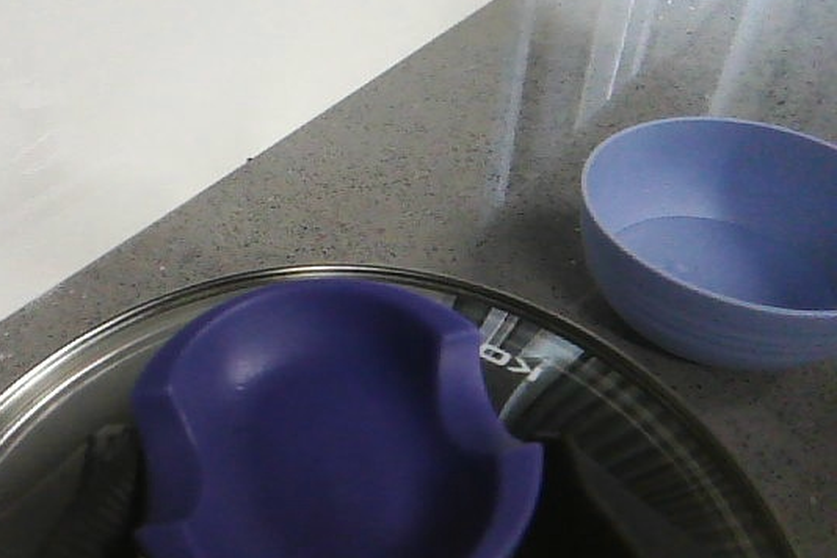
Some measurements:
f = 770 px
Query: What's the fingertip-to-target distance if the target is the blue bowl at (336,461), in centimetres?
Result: 0.4 cm, roughly.
